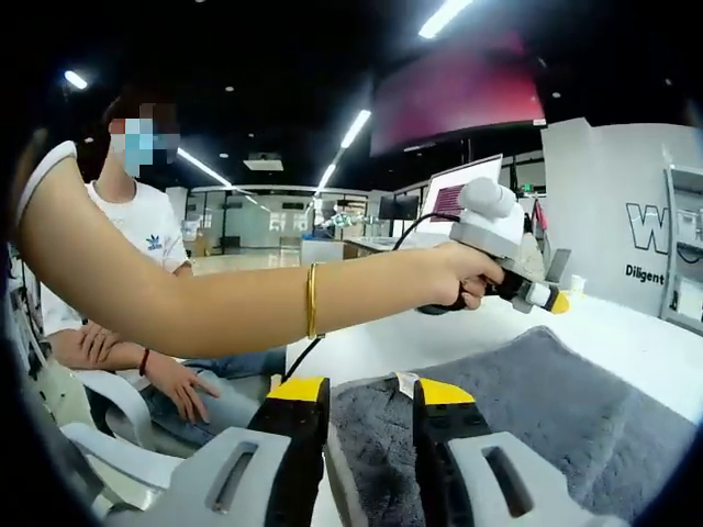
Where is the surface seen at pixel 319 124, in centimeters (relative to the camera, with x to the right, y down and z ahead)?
(-72.9, -246.1, 319.3)

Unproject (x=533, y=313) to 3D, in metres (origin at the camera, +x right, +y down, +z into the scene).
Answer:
(0.409, 0.094, 0.448)

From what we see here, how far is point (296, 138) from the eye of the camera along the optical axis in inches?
144.32

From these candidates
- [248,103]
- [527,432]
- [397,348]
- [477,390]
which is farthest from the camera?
[248,103]

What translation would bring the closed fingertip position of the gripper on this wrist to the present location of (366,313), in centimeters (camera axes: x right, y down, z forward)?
(-0.9, -2.4, 5.6)

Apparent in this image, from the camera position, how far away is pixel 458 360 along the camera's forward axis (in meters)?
0.244

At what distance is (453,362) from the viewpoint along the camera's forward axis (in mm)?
240

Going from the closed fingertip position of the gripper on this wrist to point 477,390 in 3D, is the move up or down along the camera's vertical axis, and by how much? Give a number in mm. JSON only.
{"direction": "down", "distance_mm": 56}

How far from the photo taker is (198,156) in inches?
141.70

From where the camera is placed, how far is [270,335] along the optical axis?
6.69 inches

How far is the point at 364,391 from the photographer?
0.605ft

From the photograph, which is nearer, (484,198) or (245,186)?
(484,198)

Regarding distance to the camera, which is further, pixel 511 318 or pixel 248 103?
pixel 248 103

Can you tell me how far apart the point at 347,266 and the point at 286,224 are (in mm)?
6027

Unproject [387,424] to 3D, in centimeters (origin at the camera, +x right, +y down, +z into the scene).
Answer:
(1.8, 11.1, 14.7)

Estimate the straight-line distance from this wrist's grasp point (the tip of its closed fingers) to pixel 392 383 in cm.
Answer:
8.3

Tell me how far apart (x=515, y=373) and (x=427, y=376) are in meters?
0.105

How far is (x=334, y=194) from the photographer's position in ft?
18.763

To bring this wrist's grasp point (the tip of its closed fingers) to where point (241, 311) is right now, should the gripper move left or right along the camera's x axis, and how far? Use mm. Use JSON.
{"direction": "left", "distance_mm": 104}

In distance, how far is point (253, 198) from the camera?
17.947 feet

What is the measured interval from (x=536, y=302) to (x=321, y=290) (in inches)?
8.12

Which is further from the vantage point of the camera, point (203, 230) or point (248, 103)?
point (203, 230)

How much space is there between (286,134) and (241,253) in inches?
134.79

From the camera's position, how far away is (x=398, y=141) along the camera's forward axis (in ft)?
2.154

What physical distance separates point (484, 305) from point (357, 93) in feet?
10.147

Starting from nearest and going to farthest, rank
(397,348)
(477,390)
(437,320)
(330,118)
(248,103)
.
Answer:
(477,390) < (397,348) < (437,320) < (248,103) < (330,118)

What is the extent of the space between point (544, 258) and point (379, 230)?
3544mm
